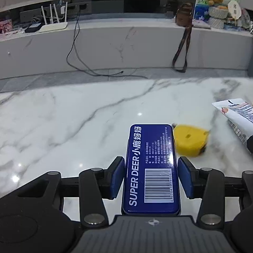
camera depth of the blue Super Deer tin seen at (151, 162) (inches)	5.5
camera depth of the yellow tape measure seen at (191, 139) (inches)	10.6
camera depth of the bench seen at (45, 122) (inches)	13.0
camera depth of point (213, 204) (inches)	2.7
